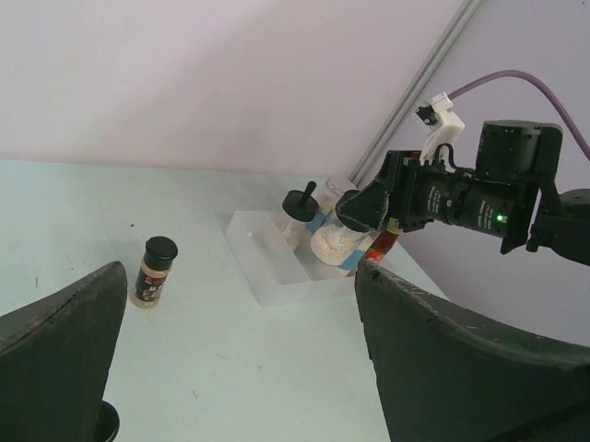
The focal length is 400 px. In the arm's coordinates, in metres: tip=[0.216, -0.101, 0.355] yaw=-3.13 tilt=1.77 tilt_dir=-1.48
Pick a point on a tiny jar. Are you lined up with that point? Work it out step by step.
Tiny jar: at (159, 257)
Where the gripper would land if it went straight down: below the picture
Error right in the picture ≈ -0.014 m
Error up in the picture ≈ 0.250 m
Picture right, in the arm's axes = (cos(yaw), sin(yaw)) = (cos(-3.13), sin(-3.13)) = (-1.000, -0.012)
Picture up, in the arm's axes = (-sin(yaw), cos(yaw)) = (0.012, -1.000)
Move = error right * picture right + error up * picture up = -0.014 * (-1.000, -0.012) + 0.250 * (0.012, -1.000) = (0.017, -0.250) m
New position = tip + move = (0.216, -0.101) + (0.017, -0.250) = (0.233, -0.351) m
Distance to move = sqrt(0.017^2 + (-0.250)^2) = 0.251 m
Lined up (within 0.02 m)? 0.251 >= 0.02, so no
